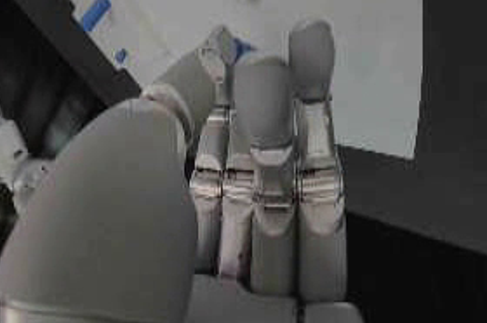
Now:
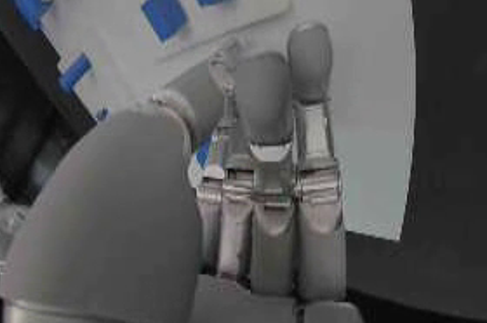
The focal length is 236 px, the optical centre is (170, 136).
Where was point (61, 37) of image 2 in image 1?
out of view
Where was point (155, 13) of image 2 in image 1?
out of view
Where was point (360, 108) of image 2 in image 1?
[375, 19]
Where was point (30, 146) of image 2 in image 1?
[45, 106]
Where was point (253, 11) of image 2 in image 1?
out of view
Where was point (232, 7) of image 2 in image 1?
out of view
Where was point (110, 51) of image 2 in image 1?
out of view
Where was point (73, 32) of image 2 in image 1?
out of view
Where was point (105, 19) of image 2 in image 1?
out of view
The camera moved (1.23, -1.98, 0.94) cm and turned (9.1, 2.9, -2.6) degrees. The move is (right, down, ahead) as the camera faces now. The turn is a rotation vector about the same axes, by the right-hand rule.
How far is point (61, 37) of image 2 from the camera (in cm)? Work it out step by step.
Match in image 1: out of view, so can't triangulate
Depth ≈ 28.5 cm
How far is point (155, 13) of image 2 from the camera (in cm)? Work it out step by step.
Match in image 1: out of view, so can't triangulate
Depth ≈ 12.0 cm
